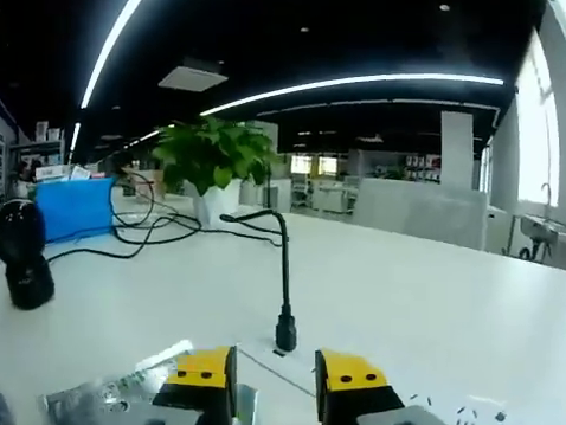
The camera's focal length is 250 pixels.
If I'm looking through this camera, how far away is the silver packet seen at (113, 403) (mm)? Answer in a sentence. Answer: The camera is 108 millimetres from the silver packet seen at (113, 403).
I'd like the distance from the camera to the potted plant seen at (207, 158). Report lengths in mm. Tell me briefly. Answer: 609 millimetres, roughly.
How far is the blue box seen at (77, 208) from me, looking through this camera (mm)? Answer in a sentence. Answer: That's 465 millimetres.
